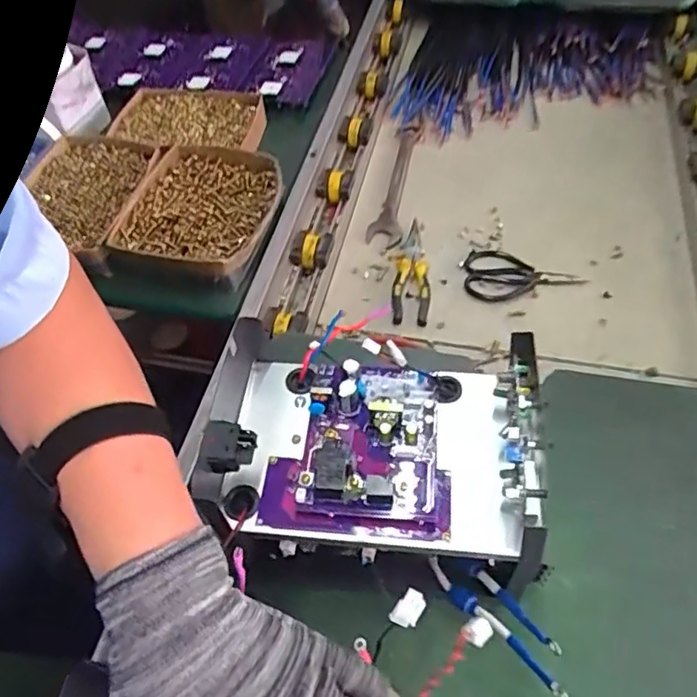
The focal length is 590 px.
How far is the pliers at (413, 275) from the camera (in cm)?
84.7
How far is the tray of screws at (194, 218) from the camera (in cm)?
79.3
